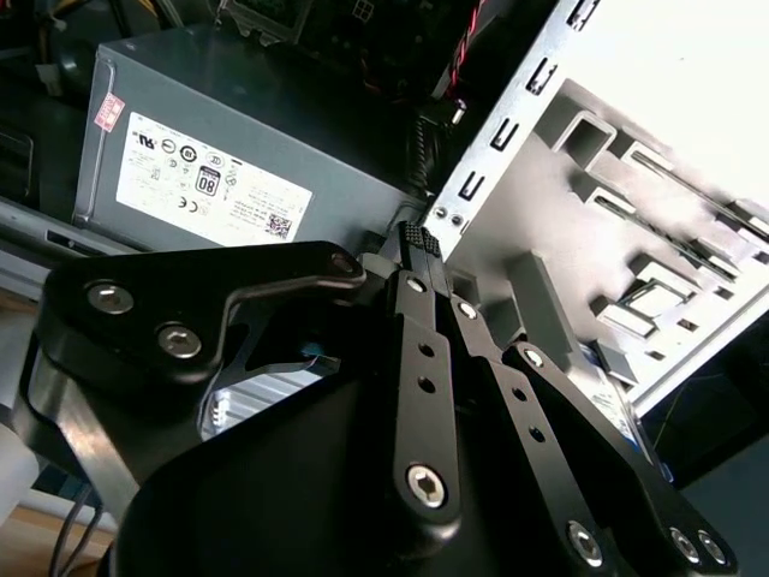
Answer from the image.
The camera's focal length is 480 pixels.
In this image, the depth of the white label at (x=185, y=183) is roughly 8 in.
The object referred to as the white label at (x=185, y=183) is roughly 3 in long.
